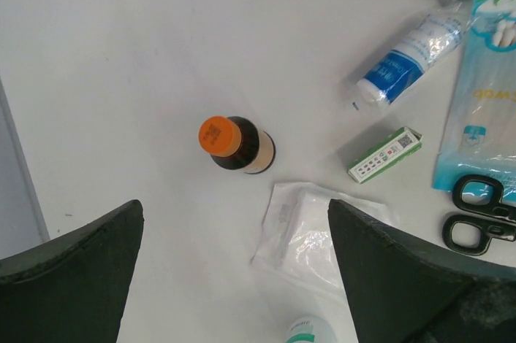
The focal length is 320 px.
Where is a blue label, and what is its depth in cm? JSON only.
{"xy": [395, 73], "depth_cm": 25.1}
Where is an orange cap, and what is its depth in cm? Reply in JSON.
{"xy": [218, 131], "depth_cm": 22.7}
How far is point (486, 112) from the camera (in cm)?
24.5
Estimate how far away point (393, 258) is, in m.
0.087
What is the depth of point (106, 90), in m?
0.389
